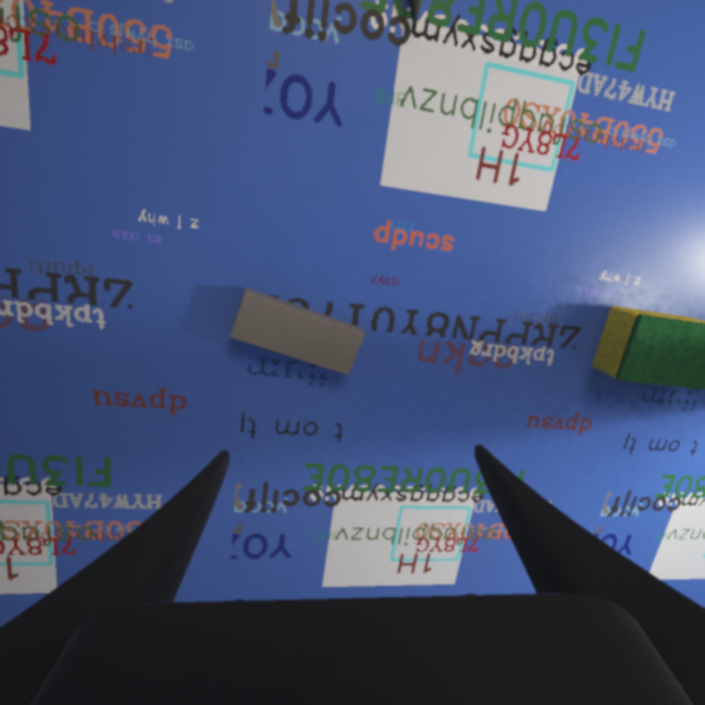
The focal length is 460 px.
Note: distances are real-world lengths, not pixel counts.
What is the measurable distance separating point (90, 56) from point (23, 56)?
0.127ft

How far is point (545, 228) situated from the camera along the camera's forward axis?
1.242 ft

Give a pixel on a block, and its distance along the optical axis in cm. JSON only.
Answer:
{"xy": [296, 331], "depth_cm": 35.0}

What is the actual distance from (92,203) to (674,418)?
546mm

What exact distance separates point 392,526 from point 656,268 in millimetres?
334

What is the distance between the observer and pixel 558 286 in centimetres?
39.6

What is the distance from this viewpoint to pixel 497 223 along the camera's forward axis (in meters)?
0.371

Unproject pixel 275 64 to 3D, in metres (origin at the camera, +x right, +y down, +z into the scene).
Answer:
(-0.052, -0.193, 0.311)

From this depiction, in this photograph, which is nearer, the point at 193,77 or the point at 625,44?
the point at 193,77

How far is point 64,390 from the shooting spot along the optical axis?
354 mm

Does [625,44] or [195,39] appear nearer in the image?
[195,39]

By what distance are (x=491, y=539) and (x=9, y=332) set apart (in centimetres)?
46.0

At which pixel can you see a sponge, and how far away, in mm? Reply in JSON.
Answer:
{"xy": [652, 349], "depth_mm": 387}

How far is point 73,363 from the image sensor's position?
1.144 ft

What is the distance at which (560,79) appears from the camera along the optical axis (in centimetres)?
34.5

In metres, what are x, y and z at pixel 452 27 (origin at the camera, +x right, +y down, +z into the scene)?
(0.070, -0.226, 0.322)

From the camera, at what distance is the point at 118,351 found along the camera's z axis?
352 mm

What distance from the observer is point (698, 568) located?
1.758ft

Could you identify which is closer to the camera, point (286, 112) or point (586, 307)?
point (286, 112)
